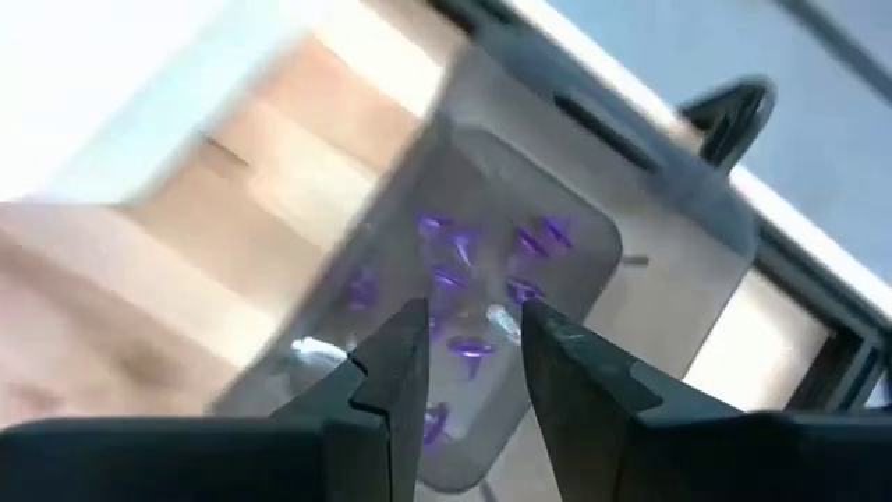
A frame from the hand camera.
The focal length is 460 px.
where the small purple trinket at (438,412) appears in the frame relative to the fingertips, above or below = Below.
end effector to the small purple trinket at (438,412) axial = 0.096 m.
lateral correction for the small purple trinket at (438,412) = Left.
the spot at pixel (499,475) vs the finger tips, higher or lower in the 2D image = Lower.
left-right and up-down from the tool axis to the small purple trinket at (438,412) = Left: 0.013 m, then down: 0.108 m.
